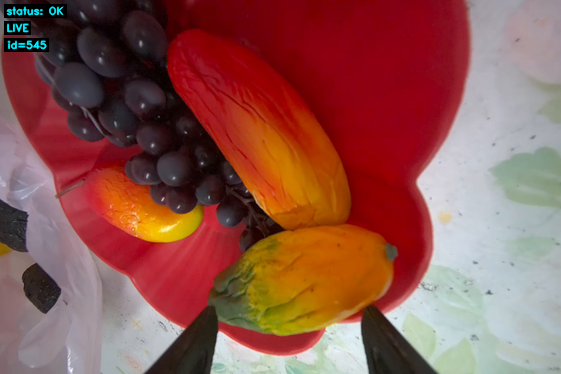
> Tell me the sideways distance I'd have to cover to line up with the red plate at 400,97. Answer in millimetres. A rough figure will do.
right by 45
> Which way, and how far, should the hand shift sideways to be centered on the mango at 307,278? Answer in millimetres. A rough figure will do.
right by 9
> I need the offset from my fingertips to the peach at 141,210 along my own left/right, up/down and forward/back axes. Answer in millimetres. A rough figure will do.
left by 99, then up by 16, then forward by 64
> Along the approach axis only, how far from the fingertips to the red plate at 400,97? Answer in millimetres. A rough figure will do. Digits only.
27
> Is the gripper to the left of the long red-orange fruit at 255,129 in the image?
nope
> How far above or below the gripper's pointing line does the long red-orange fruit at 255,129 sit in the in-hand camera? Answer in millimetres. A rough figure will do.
up by 71
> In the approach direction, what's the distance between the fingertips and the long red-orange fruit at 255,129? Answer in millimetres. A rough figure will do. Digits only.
37
